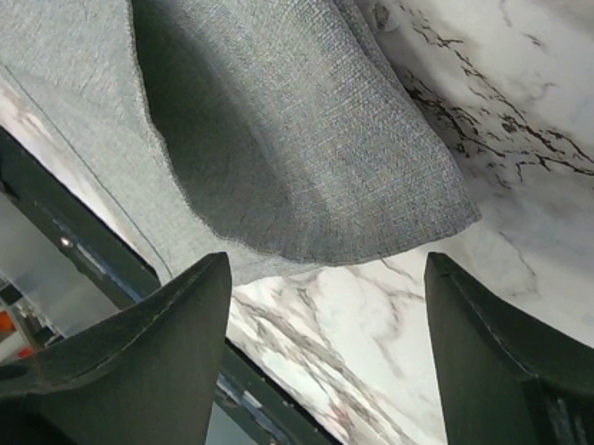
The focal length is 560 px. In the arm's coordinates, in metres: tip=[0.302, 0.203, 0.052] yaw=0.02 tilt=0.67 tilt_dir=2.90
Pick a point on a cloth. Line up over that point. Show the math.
Cloth: pixel (165, 13)
Spot straight below the gripper: (377, 217)
Error right in the picture ≈ -0.089 m
Error up in the picture ≈ 0.038 m
Picture right, in the arm's axes = (cos(yaw), sin(yaw)) = (cos(0.02), sin(0.02)) = (1.000, 0.020)
Picture up, in the arm's axes = (-sin(yaw), cos(yaw)) = (-0.020, 1.000)
Move = error right × picture right + error up × picture up = -0.089 × (1.000, 0.020) + 0.038 × (-0.020, 1.000) = (-0.090, 0.036) m
New position = tip + move = (0.302, 0.203) + (-0.090, 0.036) = (0.212, 0.239) m
Length of the move = √((-0.090)² + 0.036²) = 0.097 m
Lined up before the move (within 0.02 m)? 0.097 ≥ 0.02, so no
